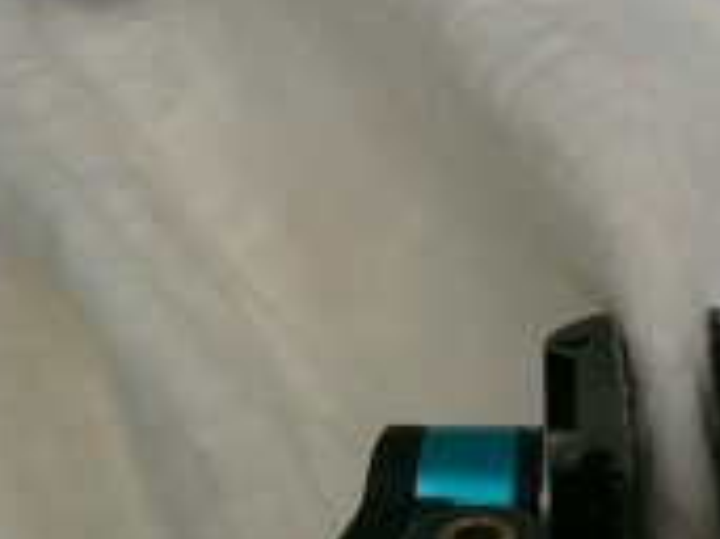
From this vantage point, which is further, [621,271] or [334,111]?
[334,111]

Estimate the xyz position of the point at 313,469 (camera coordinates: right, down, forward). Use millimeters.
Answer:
(-8, 35, 165)

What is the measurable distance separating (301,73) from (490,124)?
0.071m

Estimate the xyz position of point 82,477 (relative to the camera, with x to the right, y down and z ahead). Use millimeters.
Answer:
(-50, 39, 182)

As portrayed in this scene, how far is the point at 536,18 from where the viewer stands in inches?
7.03

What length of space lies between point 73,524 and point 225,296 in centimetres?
5.1

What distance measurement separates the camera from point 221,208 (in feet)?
0.717

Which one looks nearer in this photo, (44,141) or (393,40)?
(393,40)

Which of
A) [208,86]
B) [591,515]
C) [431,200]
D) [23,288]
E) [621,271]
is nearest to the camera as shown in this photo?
[591,515]

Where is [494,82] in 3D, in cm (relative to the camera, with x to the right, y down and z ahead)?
(2.5, -3.4, 17.0)

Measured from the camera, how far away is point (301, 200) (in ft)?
0.691

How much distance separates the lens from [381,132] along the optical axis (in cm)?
20.2

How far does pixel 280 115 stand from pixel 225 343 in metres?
0.065

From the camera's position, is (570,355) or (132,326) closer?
(570,355)

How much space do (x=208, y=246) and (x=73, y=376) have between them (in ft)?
0.124

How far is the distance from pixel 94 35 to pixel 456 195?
0.130 m

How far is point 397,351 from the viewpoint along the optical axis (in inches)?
6.94

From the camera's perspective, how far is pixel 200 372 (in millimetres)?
180

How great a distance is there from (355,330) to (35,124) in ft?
0.317

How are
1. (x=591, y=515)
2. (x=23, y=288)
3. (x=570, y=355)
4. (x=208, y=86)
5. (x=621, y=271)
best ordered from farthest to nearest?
(x=208, y=86) > (x=23, y=288) > (x=621, y=271) > (x=570, y=355) > (x=591, y=515)

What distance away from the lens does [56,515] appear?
7.02 inches

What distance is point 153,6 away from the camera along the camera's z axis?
0.886 feet

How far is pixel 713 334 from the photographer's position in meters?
0.108
